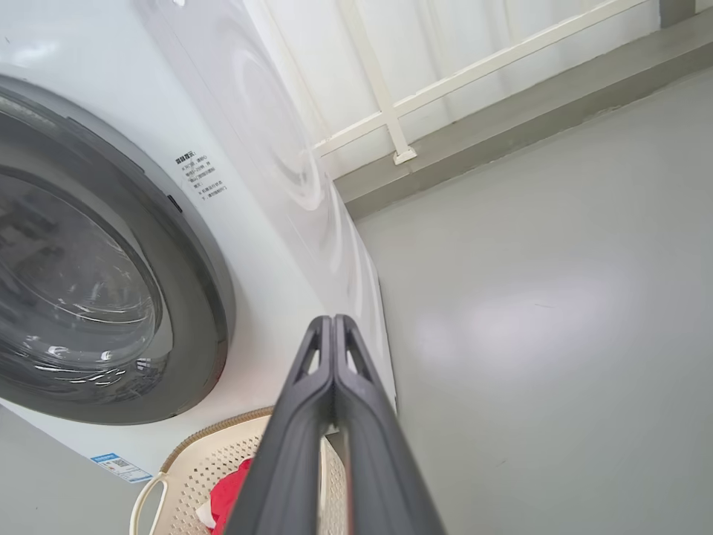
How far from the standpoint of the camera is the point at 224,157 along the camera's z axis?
0.339 m

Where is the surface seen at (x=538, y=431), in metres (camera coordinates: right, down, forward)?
(0.246, 0.222, 0.499)

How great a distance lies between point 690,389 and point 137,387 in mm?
728

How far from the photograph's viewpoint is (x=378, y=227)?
1163 mm

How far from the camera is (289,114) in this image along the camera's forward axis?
2.134 feet

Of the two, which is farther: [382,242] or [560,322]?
[382,242]

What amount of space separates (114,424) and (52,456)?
0.734 m

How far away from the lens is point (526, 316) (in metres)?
0.663

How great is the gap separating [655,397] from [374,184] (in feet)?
3.124

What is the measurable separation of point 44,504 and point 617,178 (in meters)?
1.578

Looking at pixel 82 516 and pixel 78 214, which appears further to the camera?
pixel 82 516

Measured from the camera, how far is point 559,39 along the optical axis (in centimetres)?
112.2

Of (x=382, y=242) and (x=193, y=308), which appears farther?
(x=382, y=242)

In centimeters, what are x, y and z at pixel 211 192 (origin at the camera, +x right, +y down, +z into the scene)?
(-14.4, -7.4, 35.5)

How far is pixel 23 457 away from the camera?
39.54 inches

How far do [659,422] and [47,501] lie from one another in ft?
4.182

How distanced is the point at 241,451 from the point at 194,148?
487 millimetres

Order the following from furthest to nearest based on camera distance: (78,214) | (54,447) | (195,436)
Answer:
(54,447), (195,436), (78,214)

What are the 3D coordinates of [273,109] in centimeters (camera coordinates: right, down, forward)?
(-12.6, -23.8, 55.8)

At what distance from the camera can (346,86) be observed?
132.7cm

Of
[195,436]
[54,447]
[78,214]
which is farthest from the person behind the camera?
[54,447]

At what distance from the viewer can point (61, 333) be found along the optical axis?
503 mm

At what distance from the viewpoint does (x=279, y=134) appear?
21.25 inches
